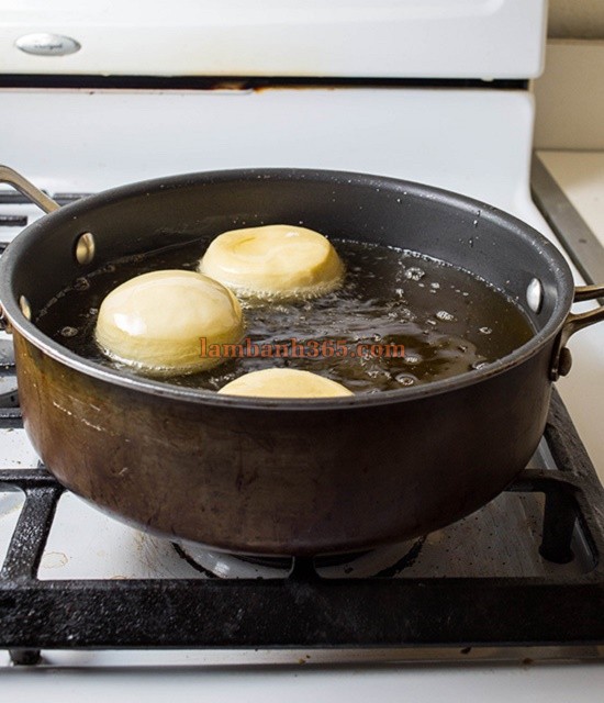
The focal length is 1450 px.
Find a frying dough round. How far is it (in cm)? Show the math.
Pixel: (168, 321)
Endpoints: (97, 328), (241, 313)
Size in the image = √((241 − 97)² + (328 − 313)²) = 145 px
Physical size ≈ 7.3 cm
Distance from the camera = focal length × physical size / size in the image = 1450 × 7.3 / 145 = 73.0 cm
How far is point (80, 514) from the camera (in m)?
0.71
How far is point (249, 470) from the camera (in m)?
0.60
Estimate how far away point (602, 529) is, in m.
0.67
